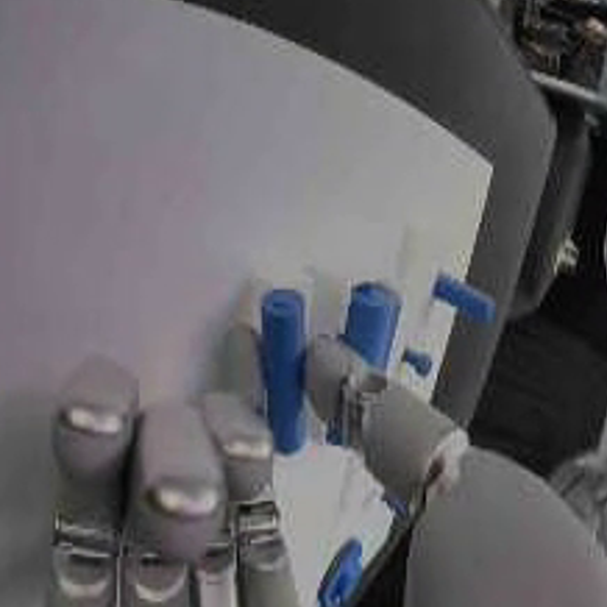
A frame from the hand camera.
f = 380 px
Estimate the camera's range to the blue cylinder at pixel (285,363). (in millimetres) -> 128 millimeters.
Out of point (23,385) and point (458,371), which one is the farther away? -> Point (458,371).
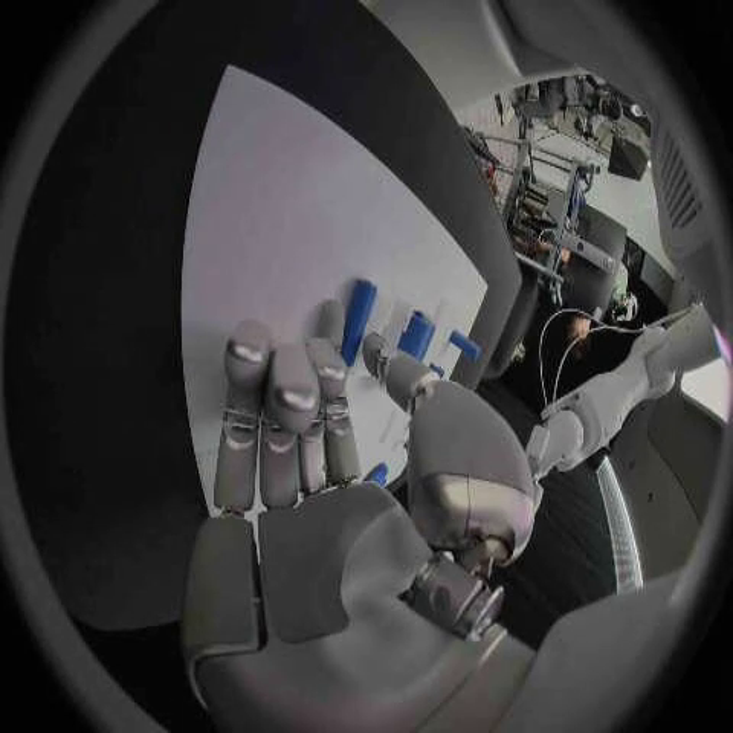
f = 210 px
Estimate the camera's range to the cylinder at pixel (358,319). (in millimetres) -> 133 millimeters.
Out of point (367,171) and point (263,188), which one is the farther away? -> Point (367,171).
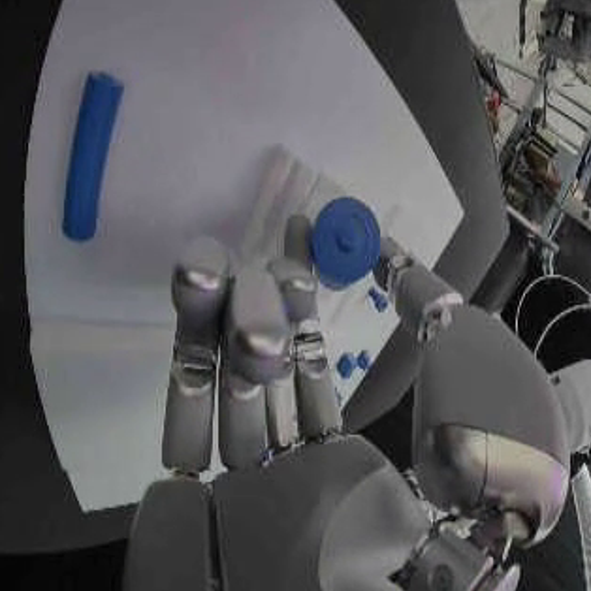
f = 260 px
Estimate the camera's range to point (514,213). (in millimetres) -> 864 millimeters.
Out of point (379,401) and point (398,108), which one is the farther away? -> Point (379,401).
